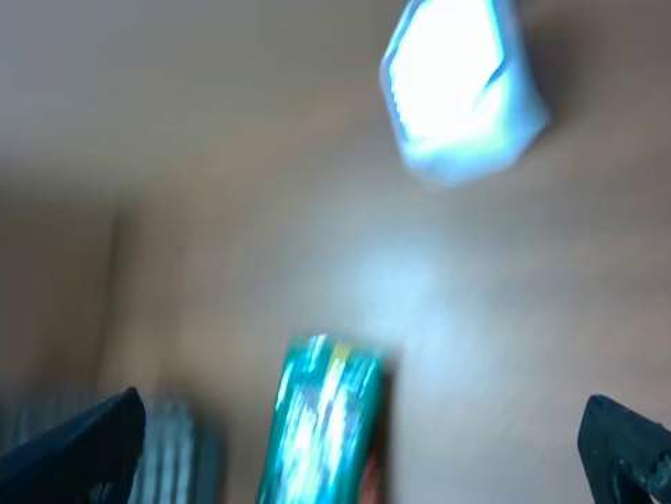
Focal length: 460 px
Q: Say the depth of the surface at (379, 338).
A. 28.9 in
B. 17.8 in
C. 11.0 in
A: B. 17.8 in
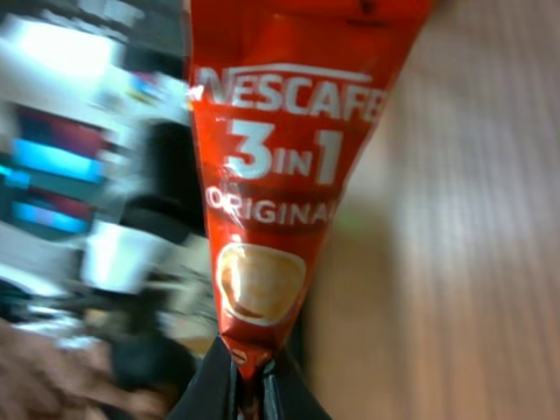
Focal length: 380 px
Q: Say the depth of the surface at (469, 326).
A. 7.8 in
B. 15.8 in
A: A. 7.8 in
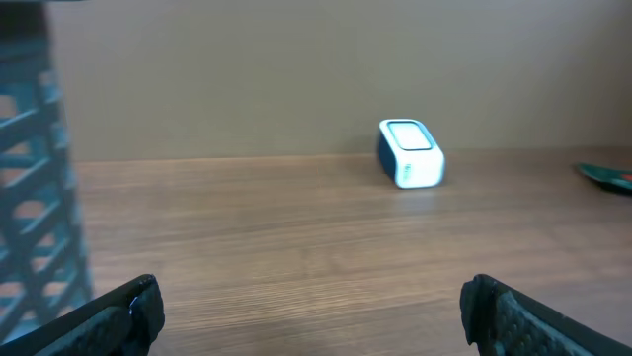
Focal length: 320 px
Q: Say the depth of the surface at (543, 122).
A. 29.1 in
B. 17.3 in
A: A. 29.1 in
